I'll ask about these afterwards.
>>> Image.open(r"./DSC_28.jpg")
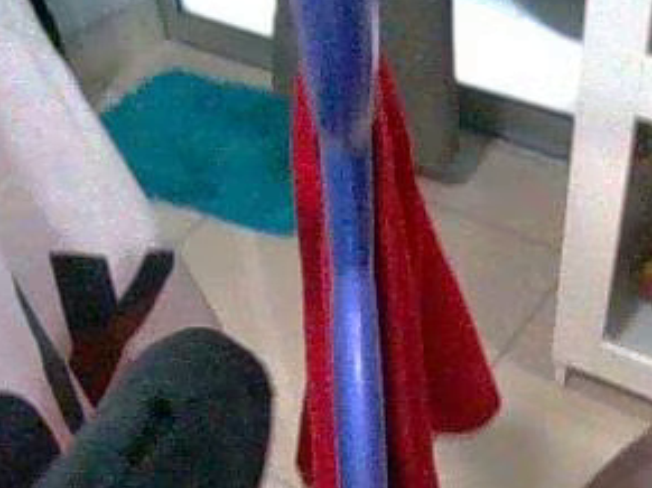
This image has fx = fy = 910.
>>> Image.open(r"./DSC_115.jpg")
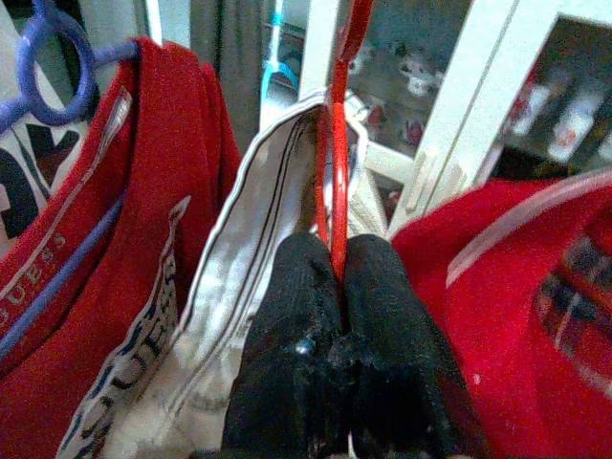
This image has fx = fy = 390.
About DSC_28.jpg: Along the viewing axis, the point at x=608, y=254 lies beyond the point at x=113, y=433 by 82.4 centimetres.
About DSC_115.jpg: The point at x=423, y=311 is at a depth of 6.7 centimetres.
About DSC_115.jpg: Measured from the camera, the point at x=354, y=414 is 6.2 centimetres away.
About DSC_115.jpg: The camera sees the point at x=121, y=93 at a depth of 20.3 centimetres.
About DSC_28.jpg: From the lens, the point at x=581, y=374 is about 106.8 centimetres away.
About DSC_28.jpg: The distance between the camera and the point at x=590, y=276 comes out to 93.7 centimetres.
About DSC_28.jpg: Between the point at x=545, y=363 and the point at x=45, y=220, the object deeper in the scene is the point at x=545, y=363.
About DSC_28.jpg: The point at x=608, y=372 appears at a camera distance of 100.0 centimetres.
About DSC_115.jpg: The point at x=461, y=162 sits 75.3 centimetres from the camera.
